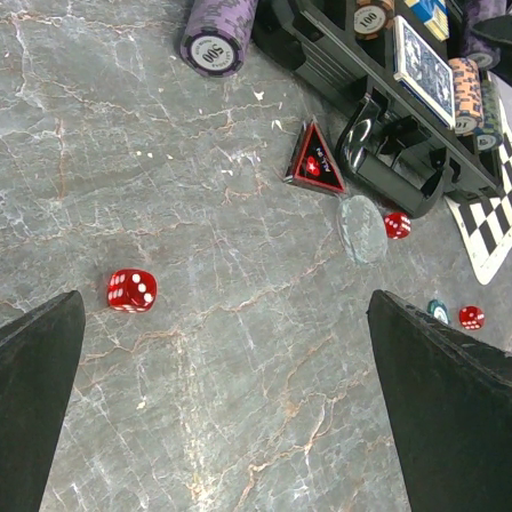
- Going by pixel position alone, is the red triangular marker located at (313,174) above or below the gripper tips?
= Above
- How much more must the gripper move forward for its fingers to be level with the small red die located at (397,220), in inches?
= 8.1
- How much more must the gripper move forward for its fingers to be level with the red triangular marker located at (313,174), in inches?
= 7.4
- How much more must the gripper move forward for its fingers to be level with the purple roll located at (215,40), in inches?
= 7.8
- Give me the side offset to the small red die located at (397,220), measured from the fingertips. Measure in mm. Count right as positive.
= 147
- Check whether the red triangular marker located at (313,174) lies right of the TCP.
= Yes
